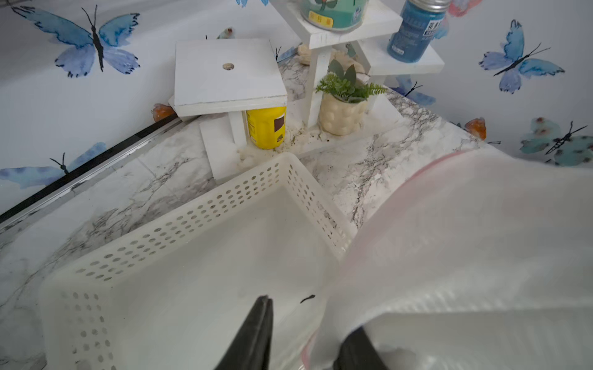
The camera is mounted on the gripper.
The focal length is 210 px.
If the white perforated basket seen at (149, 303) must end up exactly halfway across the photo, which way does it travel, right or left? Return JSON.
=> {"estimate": "right"}
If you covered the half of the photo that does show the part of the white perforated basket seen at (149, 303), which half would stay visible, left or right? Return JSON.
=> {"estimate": "right"}
